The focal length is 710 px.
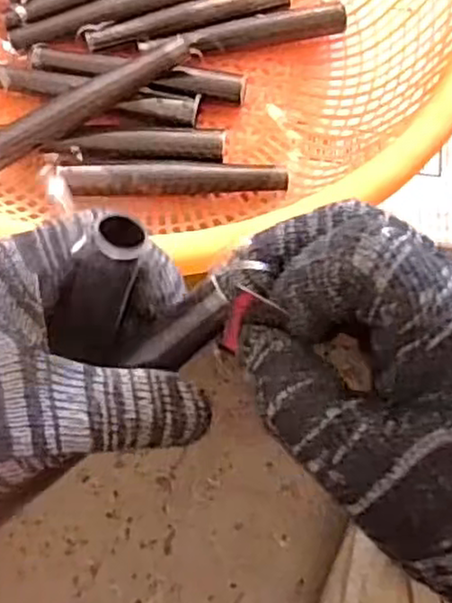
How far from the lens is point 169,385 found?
231 mm

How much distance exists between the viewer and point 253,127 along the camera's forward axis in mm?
480

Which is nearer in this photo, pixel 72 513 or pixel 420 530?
pixel 420 530

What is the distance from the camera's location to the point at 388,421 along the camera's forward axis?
0.666 feet

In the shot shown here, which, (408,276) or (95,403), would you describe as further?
(95,403)

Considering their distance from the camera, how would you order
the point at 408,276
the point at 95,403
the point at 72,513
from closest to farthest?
the point at 408,276 < the point at 95,403 < the point at 72,513

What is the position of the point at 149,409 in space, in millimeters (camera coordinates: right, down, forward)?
(-24, 33, 228)

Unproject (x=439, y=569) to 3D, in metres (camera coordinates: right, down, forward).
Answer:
(0.059, 0.073, 0.213)

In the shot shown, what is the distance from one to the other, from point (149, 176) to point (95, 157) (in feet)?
0.136

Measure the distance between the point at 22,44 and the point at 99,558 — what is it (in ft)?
1.540

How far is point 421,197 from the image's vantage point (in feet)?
1.568

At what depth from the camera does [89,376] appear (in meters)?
0.226

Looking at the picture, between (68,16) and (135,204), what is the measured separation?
151mm

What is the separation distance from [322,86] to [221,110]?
7.8cm

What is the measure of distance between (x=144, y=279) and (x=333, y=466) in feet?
0.282

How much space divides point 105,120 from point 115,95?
0.018m

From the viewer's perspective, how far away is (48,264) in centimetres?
22.8

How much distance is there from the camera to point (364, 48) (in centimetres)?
48.3

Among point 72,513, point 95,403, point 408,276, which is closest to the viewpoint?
point 408,276

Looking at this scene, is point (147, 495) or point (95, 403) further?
point (147, 495)

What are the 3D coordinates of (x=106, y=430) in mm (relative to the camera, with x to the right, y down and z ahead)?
(-37, 38, 223)

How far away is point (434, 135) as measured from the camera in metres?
0.343

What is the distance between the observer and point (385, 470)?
203 mm
